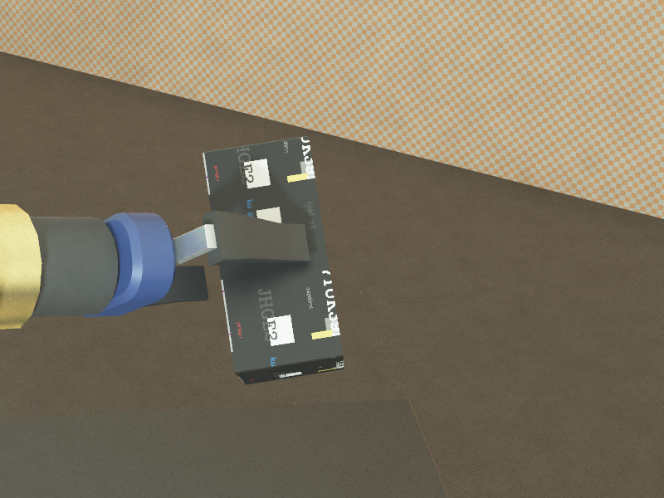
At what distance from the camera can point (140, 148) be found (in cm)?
340.0

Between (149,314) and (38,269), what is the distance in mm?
2011

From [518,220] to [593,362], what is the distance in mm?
615

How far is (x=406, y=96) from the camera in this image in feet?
11.165

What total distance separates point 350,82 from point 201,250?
2790 mm

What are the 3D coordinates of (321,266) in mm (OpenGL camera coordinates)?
(-6, -10, -772)

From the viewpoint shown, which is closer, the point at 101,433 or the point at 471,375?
the point at 101,433

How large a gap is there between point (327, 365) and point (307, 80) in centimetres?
276.8

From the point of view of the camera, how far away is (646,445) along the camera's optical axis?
237.0 centimetres

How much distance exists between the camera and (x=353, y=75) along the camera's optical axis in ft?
11.325

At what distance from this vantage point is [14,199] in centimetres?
309.6

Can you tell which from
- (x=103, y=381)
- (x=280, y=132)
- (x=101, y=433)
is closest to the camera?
(x=101, y=433)

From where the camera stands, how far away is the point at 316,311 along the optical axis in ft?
2.518

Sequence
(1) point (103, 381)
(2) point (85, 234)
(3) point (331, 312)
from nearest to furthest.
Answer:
(2) point (85, 234) → (3) point (331, 312) → (1) point (103, 381)

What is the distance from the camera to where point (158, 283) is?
0.715 metres

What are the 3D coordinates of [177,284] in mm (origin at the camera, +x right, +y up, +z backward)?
(-92, -21, -821)

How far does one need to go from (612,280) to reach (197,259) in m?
0.871

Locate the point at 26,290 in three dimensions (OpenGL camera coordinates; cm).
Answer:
(-14.9, -2.0, -67.4)

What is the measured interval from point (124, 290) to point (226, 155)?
11.3cm

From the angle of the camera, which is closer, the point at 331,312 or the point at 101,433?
the point at 331,312

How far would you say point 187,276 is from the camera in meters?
0.827

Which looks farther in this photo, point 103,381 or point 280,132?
point 280,132

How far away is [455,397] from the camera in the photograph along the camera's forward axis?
8.100ft
